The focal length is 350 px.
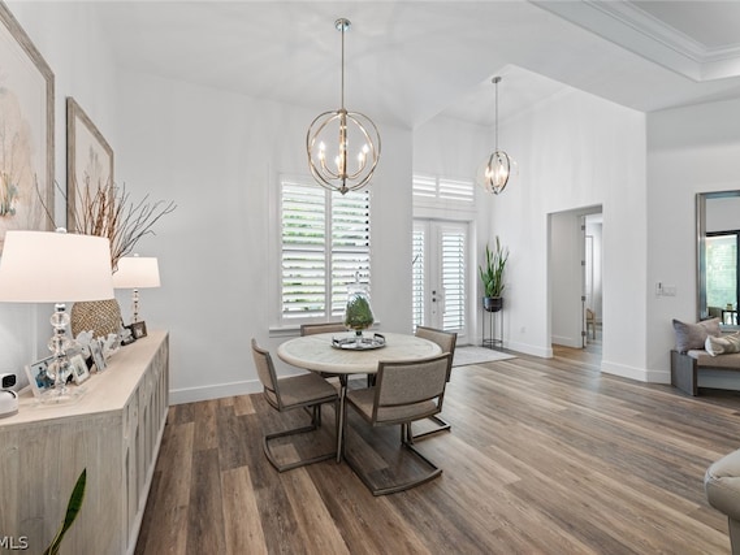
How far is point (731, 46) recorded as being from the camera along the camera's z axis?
3.50 m

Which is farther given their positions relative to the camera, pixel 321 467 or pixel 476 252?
pixel 476 252

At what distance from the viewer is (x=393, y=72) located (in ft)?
11.0

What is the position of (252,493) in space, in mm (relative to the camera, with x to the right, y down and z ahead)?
(-707, 1298, 2057)

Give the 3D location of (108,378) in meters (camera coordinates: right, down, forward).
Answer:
(-1.23, 0.48, 1.57)

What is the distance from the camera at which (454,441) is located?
2759mm

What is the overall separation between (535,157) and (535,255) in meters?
1.55

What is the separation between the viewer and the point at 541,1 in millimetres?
2434

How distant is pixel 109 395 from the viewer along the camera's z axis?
4.47 ft

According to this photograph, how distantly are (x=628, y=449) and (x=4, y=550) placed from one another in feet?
11.6

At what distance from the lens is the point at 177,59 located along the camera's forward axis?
306 cm

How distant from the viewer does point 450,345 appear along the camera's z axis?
2945mm

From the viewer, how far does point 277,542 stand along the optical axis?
169 cm

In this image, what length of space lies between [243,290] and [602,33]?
12.8 feet

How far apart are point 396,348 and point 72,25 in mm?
2984

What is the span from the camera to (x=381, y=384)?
2.03 meters

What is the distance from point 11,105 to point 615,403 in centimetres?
495

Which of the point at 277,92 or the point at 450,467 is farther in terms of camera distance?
the point at 277,92

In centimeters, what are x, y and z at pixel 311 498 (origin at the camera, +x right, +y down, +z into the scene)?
(-35, 129, 202)

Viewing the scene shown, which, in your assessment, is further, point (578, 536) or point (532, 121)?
point (532, 121)

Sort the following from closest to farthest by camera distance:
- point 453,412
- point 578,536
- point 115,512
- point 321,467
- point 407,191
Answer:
point 115,512, point 578,536, point 321,467, point 453,412, point 407,191

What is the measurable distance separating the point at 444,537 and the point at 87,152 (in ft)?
10.5

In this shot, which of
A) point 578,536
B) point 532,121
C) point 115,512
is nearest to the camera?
point 115,512
